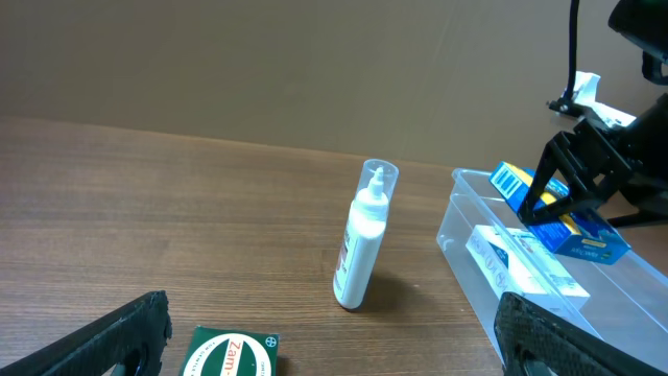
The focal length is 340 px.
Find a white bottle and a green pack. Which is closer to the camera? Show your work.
White bottle: pixel (370, 207), depth ≈ 27.5 cm
Green pack: pixel (228, 353), depth ≈ 22.7 cm
Comparison: 22.7 < 27.5
Answer: green pack
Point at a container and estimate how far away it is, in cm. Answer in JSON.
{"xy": [622, 314], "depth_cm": 30.9}
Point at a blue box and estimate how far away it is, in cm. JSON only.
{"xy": [580, 236], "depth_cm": 29.9}
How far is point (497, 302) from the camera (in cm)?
30.4
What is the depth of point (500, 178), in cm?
36.7
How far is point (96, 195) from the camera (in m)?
0.385
